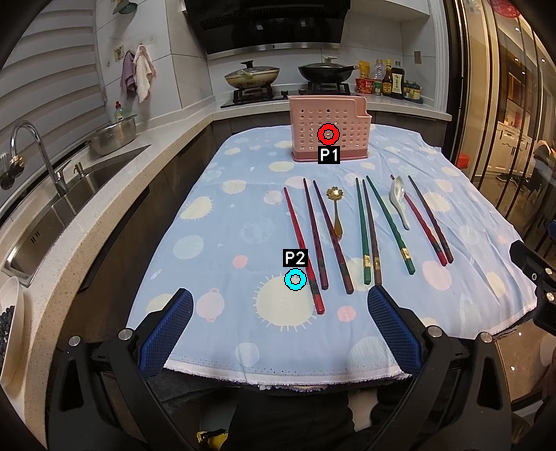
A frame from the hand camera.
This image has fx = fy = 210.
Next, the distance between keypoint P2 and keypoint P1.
33 cm

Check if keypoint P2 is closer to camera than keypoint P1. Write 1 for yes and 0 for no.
1

